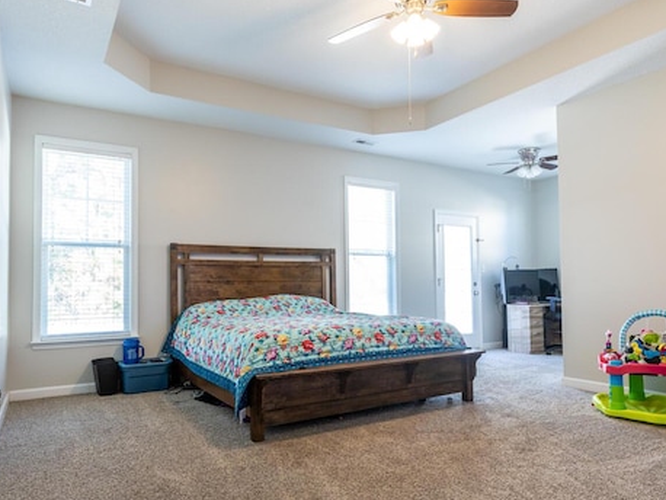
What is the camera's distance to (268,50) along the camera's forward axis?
4.15 meters

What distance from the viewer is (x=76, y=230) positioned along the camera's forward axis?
4.40 meters

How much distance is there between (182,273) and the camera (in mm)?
4852

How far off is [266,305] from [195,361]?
43.1 inches

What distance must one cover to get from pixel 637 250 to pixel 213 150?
4.23 m

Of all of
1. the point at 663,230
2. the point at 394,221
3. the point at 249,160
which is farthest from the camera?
the point at 394,221

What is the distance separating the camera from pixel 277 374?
3004mm

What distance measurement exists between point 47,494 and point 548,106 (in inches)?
199

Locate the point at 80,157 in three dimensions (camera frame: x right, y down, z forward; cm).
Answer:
(-243, -88, 452)

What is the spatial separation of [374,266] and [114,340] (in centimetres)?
327

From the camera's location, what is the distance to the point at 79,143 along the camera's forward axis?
14.7ft

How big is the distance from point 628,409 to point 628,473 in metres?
1.19

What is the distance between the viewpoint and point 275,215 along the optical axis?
18.1 ft

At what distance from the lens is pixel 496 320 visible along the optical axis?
24.2 feet

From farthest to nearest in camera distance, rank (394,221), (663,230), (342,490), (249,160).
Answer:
(394,221) > (249,160) > (663,230) > (342,490)

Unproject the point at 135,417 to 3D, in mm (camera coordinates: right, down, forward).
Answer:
(-1501, 1279, 3486)

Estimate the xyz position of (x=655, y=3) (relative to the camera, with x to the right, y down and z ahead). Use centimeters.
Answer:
(224, -171, 344)

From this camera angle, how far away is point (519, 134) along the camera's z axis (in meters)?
5.61

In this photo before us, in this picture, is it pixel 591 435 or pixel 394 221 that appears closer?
pixel 591 435

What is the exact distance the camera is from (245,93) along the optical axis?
4.78 m

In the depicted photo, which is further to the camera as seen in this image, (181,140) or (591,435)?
(181,140)

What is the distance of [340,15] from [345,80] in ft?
3.79

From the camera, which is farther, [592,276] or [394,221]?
[394,221]
